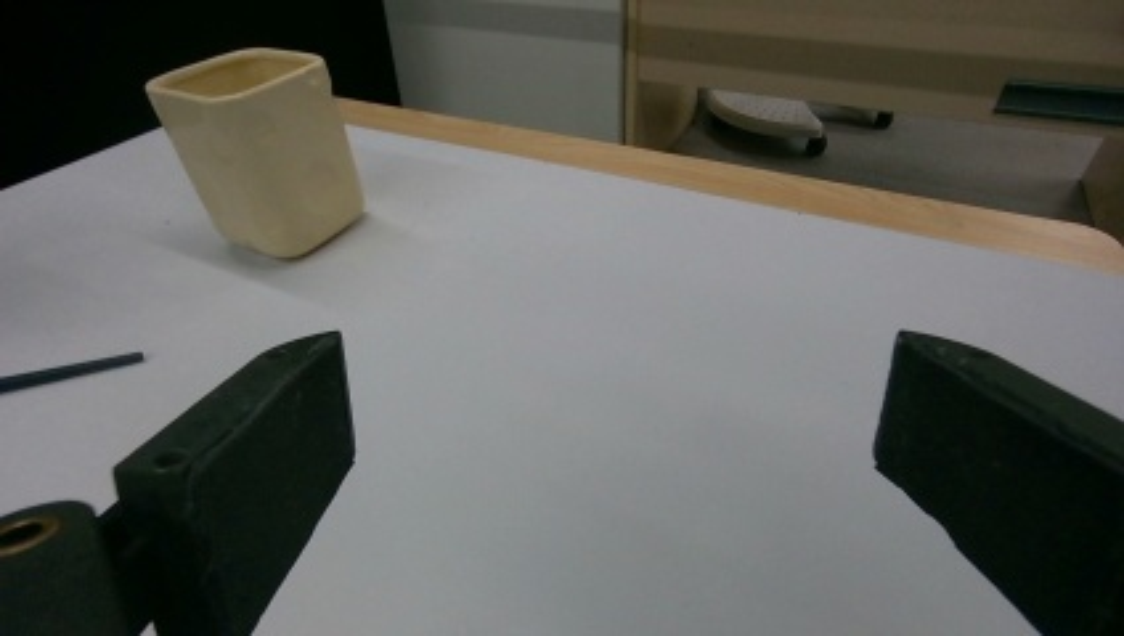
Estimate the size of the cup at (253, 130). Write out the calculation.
Actual size ≈ 13.6 cm
Edges: (228, 54), (296, 258)
Apparent size = √((296 - 228)² + (258 - 54)²) = 215 px
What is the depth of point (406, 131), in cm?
58.2
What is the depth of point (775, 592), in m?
0.20
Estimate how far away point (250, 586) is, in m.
0.07
